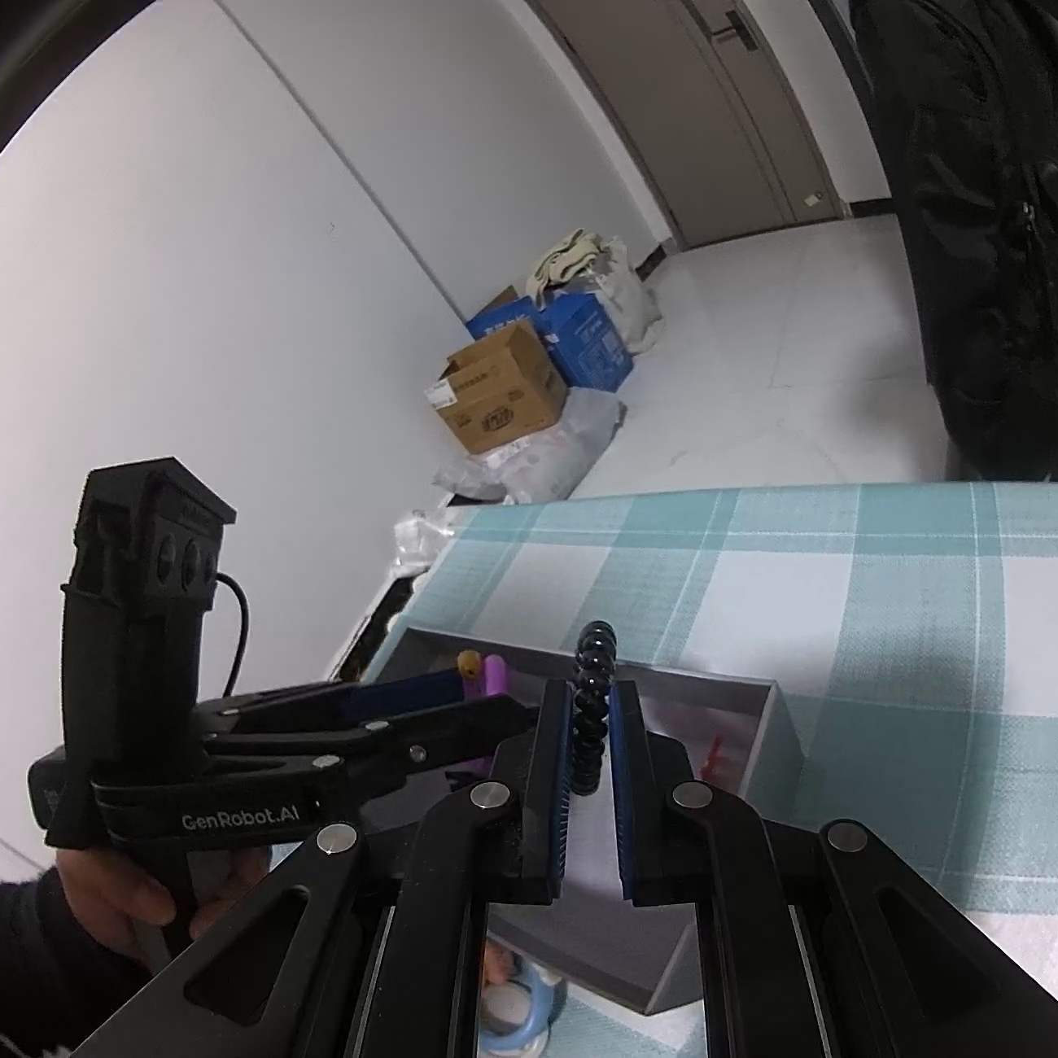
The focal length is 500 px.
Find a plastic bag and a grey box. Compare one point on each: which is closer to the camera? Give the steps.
Plastic bag: at (540, 468), depth ≈ 107.7 cm
Grey box: at (636, 956), depth ≈ 14.0 cm
Comparison: 14.0 < 107.7
Closer: grey box
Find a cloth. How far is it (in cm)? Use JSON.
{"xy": [947, 640], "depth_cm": 16.2}
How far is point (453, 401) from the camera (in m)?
1.105
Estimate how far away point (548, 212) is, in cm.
150.0
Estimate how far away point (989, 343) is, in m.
0.242
